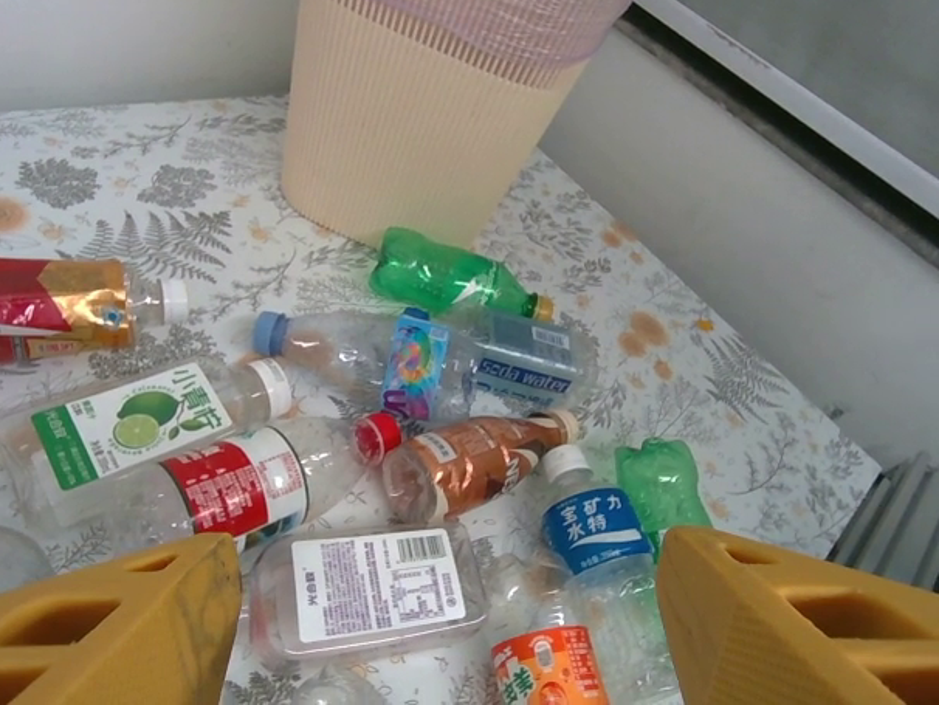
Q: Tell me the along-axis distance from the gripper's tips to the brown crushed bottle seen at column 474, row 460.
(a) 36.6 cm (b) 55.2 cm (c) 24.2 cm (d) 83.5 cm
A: c
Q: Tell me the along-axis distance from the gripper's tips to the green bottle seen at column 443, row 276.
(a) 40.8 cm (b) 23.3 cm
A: a
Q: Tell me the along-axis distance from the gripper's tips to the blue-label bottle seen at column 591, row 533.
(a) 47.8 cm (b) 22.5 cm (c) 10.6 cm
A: b
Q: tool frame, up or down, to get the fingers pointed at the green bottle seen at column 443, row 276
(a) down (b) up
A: a
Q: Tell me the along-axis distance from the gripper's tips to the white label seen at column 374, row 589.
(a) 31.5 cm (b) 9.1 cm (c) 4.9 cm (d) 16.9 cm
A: d
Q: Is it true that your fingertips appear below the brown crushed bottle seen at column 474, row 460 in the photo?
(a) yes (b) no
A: a
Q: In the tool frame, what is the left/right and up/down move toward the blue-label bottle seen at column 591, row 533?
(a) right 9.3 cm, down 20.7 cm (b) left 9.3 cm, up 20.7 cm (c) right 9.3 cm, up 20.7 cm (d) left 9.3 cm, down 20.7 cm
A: a
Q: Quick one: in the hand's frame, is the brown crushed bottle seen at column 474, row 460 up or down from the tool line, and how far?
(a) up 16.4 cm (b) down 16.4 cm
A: b
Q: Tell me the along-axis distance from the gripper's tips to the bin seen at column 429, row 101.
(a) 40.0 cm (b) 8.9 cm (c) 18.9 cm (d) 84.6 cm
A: a
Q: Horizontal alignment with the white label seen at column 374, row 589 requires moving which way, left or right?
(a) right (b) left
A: b
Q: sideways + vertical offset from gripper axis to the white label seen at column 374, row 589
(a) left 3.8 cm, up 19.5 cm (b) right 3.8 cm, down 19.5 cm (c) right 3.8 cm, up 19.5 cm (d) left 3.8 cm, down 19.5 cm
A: d
